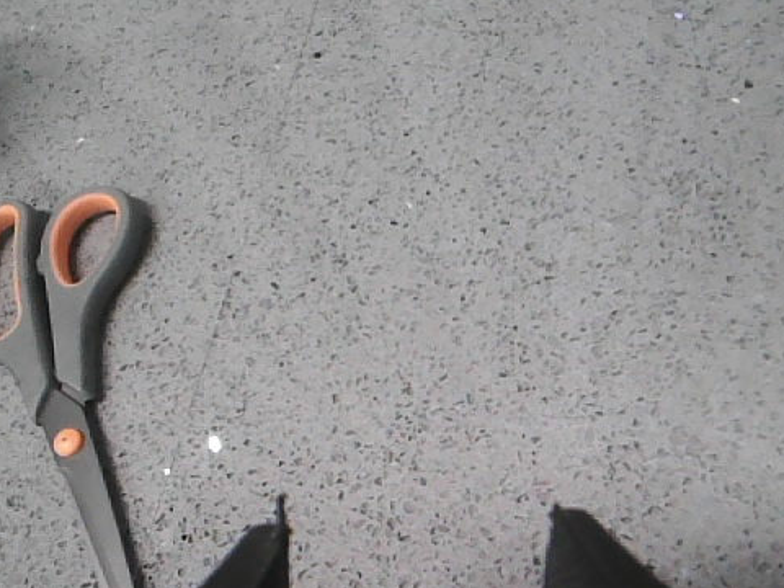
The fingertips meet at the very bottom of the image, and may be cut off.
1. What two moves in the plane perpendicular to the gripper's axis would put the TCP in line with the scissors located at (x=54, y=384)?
left: 5.0 inches; down: 1.5 inches
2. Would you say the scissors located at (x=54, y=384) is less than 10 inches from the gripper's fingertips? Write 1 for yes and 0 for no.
1
